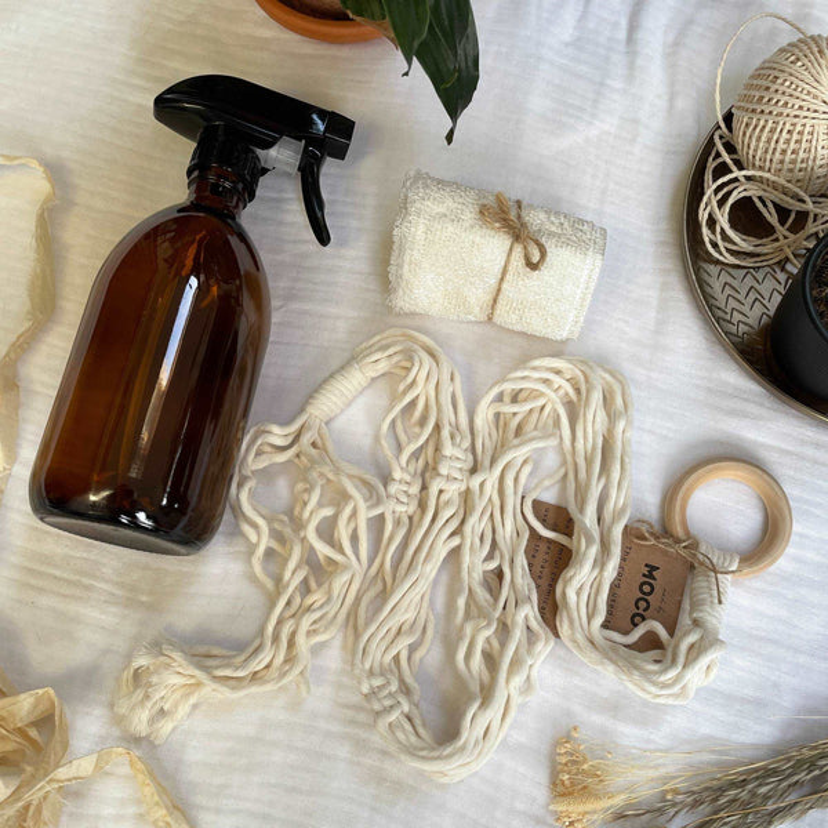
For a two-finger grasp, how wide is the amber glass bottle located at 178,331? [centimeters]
7.6 cm

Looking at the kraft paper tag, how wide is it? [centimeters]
7.4 cm

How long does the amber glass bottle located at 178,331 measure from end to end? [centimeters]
19.9 cm

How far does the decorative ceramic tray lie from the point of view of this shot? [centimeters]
62.7 cm

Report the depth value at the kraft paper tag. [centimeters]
60.6 cm

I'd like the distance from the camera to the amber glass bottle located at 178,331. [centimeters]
56.3 cm

